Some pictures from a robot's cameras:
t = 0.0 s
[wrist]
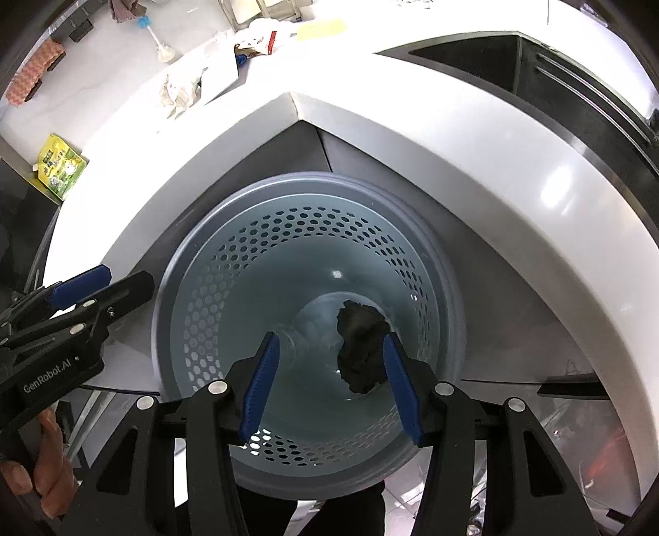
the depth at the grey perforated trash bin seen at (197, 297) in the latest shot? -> 24.2 centimetres
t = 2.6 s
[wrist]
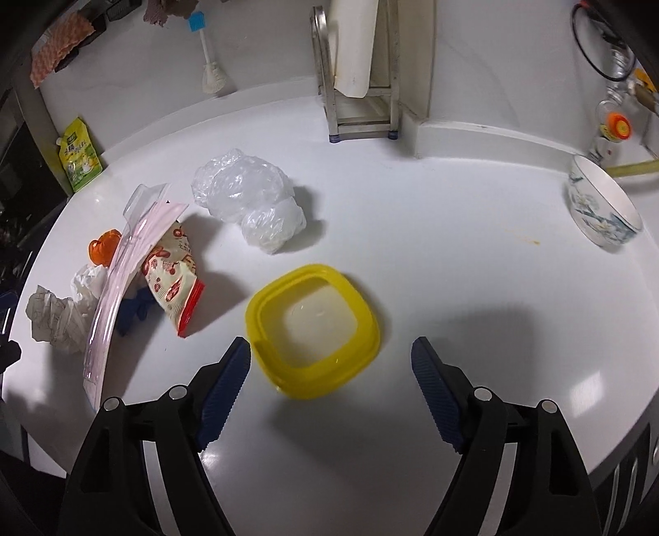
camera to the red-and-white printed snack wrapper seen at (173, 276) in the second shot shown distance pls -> 14.0 centimetres
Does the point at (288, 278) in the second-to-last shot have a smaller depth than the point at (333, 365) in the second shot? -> no
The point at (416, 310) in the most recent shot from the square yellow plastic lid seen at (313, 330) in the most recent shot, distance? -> 6.2 centimetres
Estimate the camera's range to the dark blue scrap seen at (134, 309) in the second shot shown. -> 14.6 centimetres
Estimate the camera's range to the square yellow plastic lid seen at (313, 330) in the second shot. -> 14.5 centimetres
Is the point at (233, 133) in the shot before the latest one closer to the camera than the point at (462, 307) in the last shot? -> no
